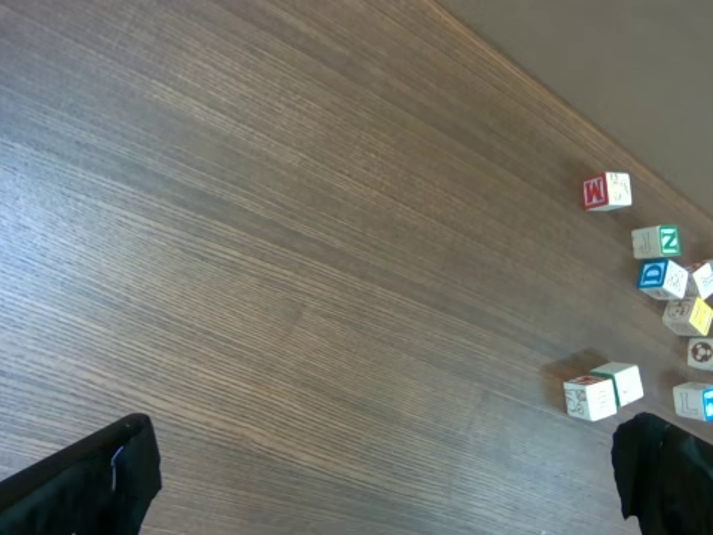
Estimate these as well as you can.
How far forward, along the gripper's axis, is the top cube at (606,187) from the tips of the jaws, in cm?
about 35cm
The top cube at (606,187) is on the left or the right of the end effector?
right
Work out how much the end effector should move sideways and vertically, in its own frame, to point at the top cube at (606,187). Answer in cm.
19cm right, then 5cm down
